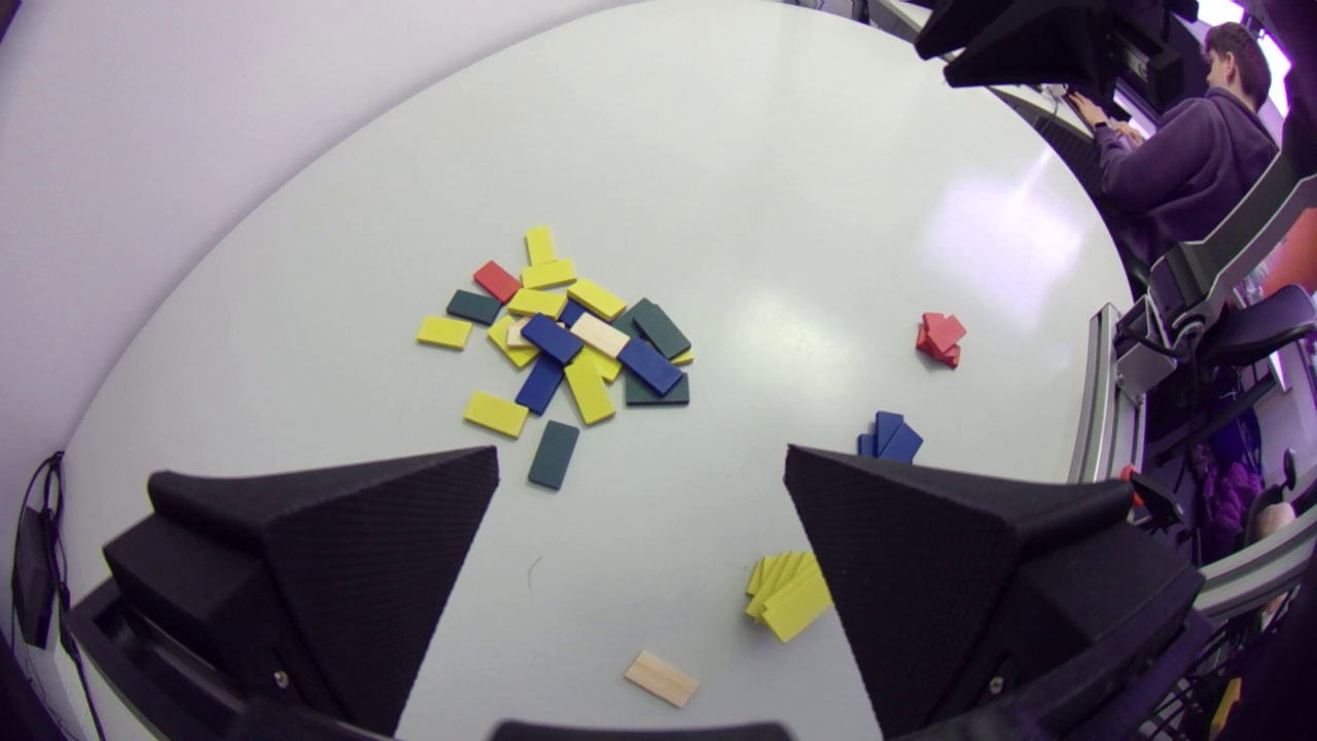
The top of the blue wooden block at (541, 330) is 16 millimetres above the work surface.
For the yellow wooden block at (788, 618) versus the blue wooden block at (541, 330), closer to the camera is the yellow wooden block.
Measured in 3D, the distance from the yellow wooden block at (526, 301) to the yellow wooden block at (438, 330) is 72 millimetres.
